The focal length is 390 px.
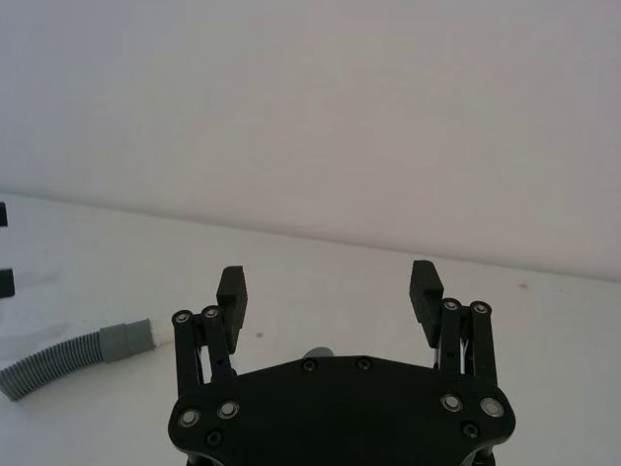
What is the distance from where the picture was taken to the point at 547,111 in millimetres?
358

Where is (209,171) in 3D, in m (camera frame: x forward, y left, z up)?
(0.479, 0.124, 0.076)

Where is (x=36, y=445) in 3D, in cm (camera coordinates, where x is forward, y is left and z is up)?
(25.2, 17.8, -13.8)

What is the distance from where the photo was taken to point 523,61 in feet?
1.120

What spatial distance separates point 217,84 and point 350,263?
24.8 cm

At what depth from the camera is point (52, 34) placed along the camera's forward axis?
1.393 feet

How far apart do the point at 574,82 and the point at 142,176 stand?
1.595ft

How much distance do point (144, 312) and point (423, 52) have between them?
0.354 meters

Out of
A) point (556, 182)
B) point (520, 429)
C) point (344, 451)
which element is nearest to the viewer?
point (344, 451)

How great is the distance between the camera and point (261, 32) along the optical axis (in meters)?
0.381

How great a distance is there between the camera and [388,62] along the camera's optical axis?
36.7 centimetres

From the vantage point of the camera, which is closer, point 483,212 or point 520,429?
point 520,429

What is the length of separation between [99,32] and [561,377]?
1.812 feet

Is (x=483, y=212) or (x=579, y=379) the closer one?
(x=579, y=379)

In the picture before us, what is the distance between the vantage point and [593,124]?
0.355 metres

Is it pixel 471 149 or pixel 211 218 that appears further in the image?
pixel 211 218

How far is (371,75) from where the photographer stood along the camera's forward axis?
1.235 feet

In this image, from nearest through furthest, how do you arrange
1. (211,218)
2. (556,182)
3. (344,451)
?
1. (344,451)
2. (556,182)
3. (211,218)

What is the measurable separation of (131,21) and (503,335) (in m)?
0.483

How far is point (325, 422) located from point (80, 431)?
0.239m

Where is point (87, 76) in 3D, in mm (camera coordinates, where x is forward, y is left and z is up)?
(444, 257, 181)

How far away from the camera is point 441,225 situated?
442mm

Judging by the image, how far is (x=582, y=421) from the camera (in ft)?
0.890
